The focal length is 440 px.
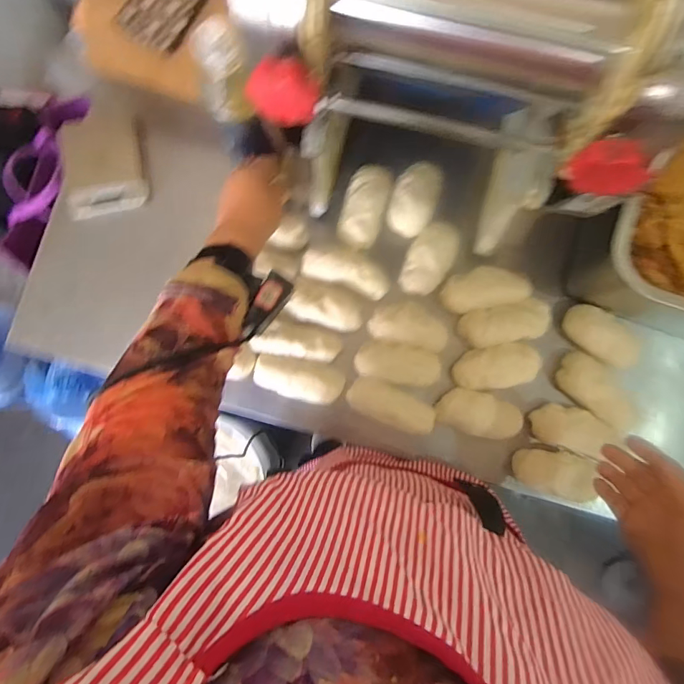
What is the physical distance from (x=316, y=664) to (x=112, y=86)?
680 mm

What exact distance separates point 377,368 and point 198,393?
0.243 m

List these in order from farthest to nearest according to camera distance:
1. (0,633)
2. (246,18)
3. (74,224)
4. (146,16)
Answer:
(74,224), (146,16), (246,18), (0,633)

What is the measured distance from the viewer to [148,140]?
589mm

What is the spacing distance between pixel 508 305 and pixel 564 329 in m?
0.082

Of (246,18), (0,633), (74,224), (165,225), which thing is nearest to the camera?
(0,633)

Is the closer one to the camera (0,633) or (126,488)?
(0,633)

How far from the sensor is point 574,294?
1.874 ft

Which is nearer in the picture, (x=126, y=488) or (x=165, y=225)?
(x=126, y=488)

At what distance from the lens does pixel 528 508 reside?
1362 mm

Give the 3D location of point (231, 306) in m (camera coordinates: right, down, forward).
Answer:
(-0.104, -0.033, 0.408)

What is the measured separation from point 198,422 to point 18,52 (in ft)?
3.918

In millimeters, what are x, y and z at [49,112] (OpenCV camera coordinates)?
(-554, -434, 805)

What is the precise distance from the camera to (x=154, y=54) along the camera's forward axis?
1.693ft

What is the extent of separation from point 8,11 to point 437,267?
1.170m

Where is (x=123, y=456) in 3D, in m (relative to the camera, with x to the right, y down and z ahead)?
(-0.142, 0.074, 0.282)

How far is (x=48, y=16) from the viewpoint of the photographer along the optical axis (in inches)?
40.65

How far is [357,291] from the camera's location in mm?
550

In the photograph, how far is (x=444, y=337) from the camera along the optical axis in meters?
0.542

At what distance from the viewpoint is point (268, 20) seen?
0.253 meters

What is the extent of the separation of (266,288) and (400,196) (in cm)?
23.3

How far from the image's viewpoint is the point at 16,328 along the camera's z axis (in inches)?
22.37

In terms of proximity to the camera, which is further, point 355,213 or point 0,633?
point 355,213
